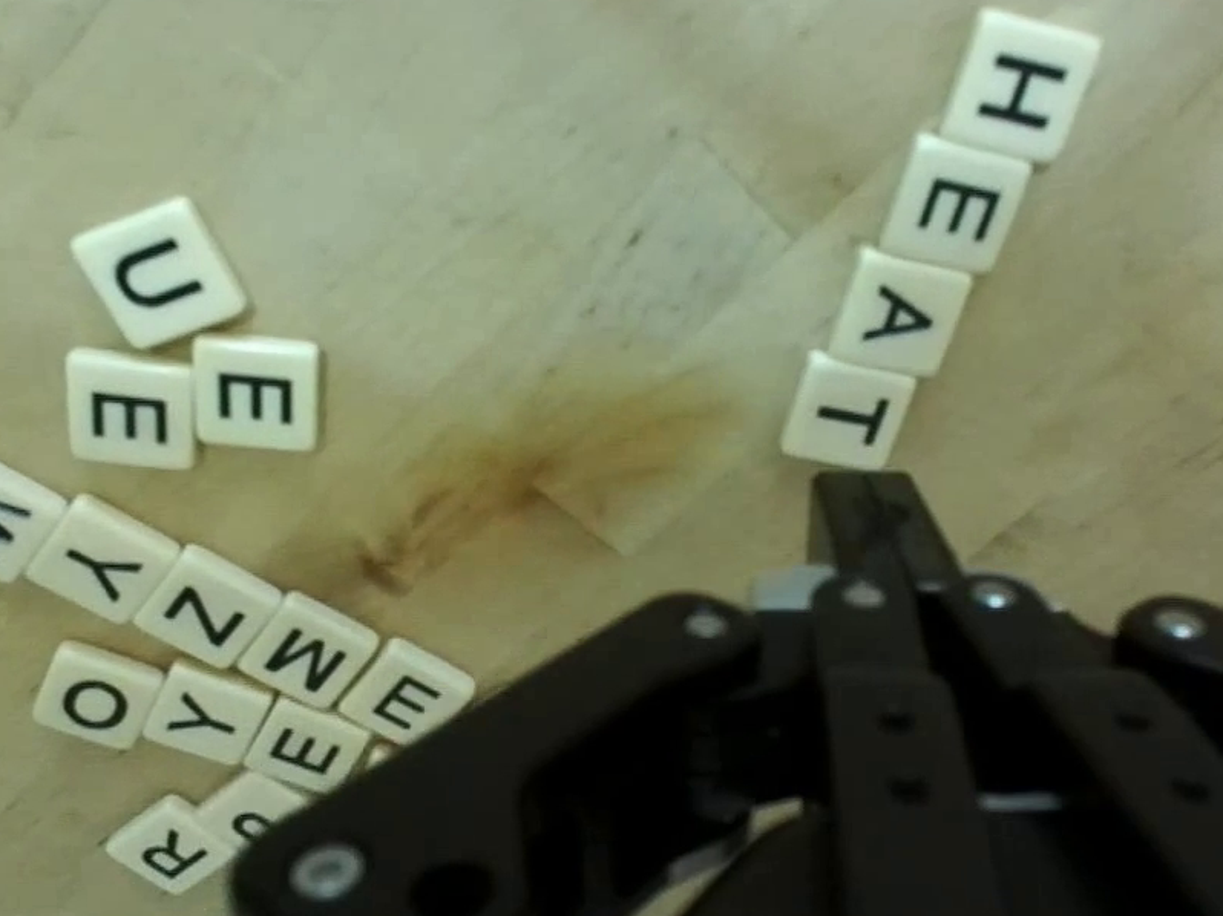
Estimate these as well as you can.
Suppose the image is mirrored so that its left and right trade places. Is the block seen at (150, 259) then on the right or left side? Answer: right
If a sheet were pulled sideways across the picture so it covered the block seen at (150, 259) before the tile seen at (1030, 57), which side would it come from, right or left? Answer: left
